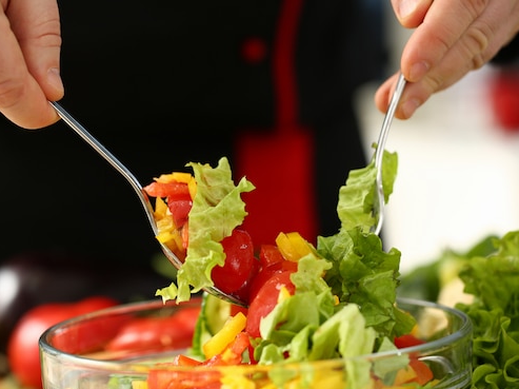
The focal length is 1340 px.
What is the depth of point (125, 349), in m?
0.81
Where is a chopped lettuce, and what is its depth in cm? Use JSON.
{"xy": [208, 227], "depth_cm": 66.6}
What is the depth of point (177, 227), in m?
0.69
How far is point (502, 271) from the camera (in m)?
0.80
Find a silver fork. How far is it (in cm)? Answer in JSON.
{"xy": [380, 151], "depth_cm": 74.2}
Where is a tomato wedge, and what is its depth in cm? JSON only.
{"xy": [266, 299], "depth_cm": 65.4}
